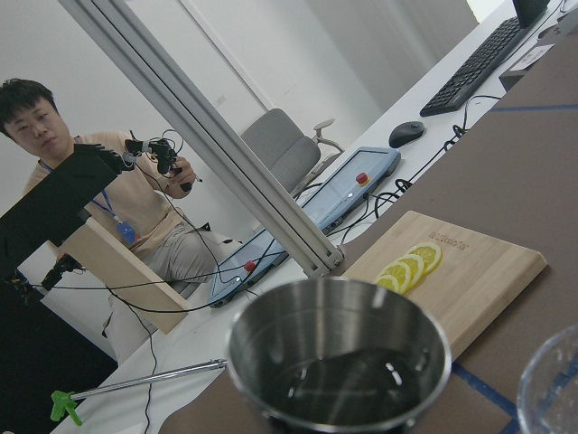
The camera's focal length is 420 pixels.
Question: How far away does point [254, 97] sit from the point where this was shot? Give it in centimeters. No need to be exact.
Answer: Roughly 254 cm.

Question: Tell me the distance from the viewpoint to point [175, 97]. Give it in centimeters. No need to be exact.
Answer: Maybe 56 cm.

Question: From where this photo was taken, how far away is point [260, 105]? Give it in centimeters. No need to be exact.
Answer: 256 cm.

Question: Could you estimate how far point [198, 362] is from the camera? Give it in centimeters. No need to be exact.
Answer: 100 cm or so.

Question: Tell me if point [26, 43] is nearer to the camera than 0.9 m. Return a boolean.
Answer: False

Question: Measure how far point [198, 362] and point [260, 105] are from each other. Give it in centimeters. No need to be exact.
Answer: Roughly 187 cm in a straight line.

